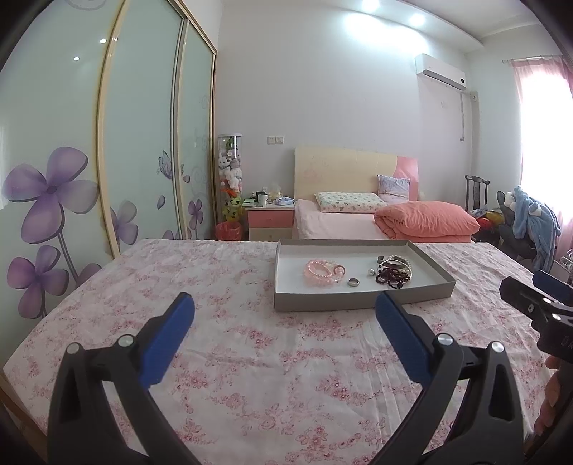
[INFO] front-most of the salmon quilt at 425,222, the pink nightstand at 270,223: the salmon quilt
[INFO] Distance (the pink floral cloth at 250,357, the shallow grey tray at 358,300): 6.8 inches
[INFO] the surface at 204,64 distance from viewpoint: 62.3 inches
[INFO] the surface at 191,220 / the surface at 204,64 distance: 61.5 inches
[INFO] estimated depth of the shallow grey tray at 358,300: 11.9 inches
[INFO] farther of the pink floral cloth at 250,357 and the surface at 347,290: the surface at 347,290
